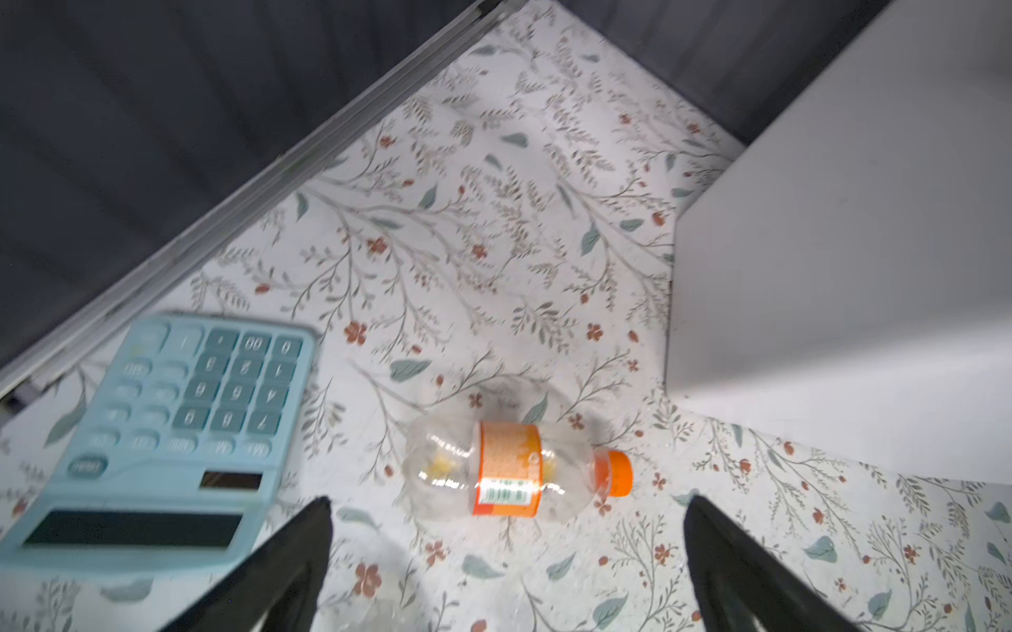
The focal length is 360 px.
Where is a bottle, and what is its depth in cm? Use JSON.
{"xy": [486, 468], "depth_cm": 22.0}
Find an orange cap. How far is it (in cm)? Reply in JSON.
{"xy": [620, 490], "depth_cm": 25.0}
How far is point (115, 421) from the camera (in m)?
0.220
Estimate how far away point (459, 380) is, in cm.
29.3
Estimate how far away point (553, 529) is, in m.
0.273
